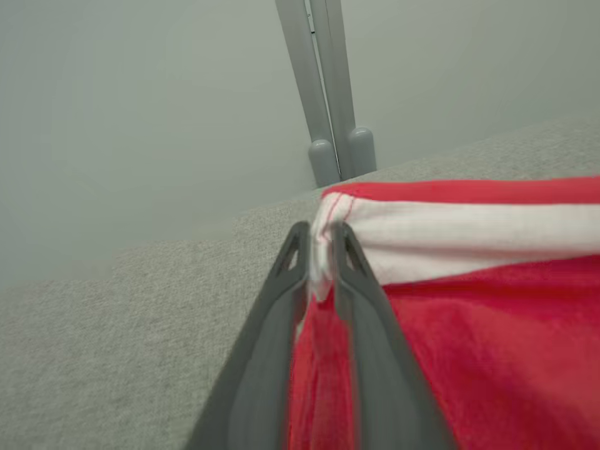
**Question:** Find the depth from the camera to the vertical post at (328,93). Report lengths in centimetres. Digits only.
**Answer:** 42.6

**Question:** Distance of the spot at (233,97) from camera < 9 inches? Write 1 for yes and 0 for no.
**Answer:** 0

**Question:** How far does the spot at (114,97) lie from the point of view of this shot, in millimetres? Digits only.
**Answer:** 388

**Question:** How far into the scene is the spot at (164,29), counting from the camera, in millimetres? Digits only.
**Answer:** 346

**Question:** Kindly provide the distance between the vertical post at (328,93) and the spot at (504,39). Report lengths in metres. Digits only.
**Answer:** 0.257

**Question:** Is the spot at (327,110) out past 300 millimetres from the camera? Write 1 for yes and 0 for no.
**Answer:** 1

